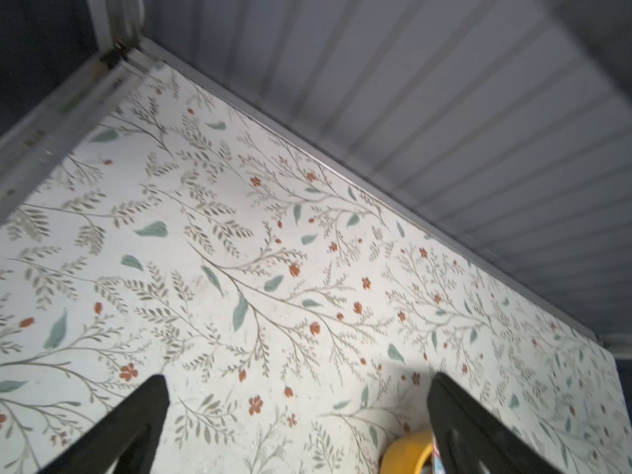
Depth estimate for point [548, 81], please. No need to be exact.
32 centimeters or so.

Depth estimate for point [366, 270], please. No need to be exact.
41 centimeters or so.

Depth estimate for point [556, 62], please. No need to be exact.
30 centimeters or so.

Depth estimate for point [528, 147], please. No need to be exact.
38 centimeters or so.

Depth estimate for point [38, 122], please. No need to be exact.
29 centimeters or so.

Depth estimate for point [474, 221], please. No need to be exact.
52 centimeters or so.

